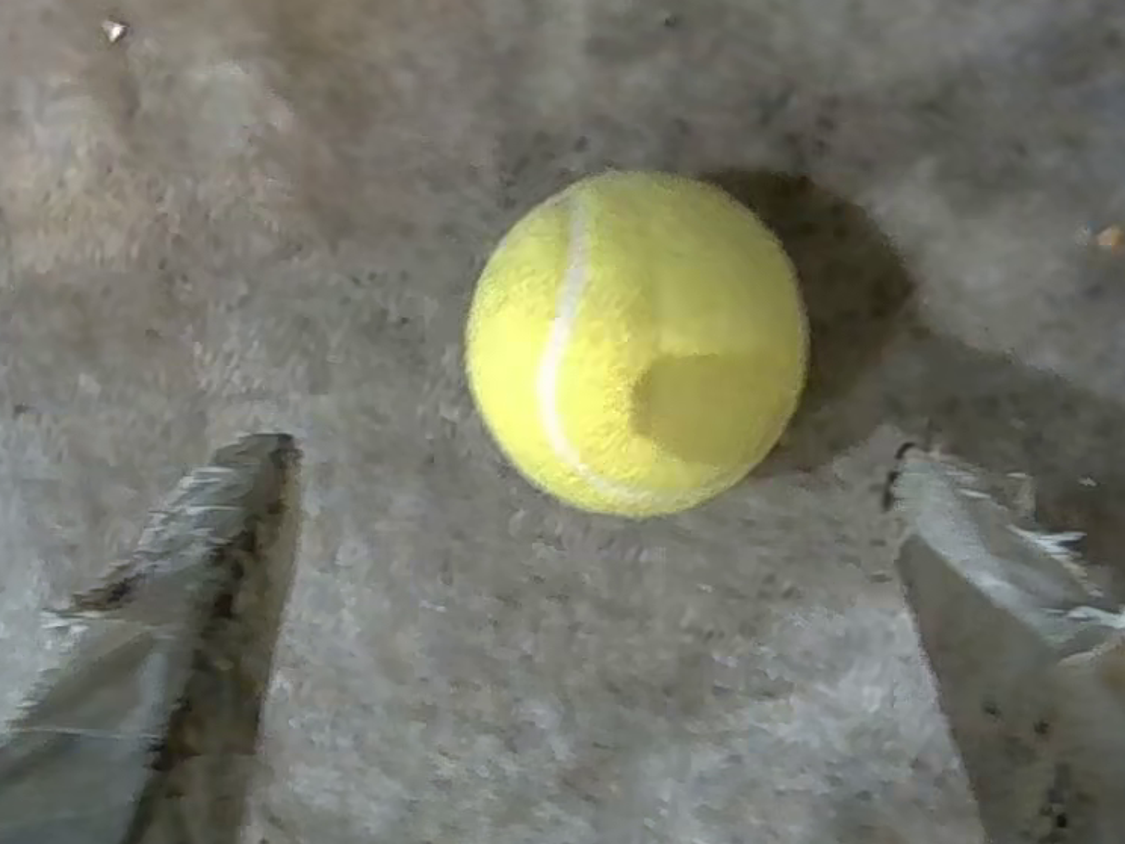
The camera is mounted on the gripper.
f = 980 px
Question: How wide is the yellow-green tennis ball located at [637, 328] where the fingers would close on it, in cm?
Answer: 6.3 centimetres

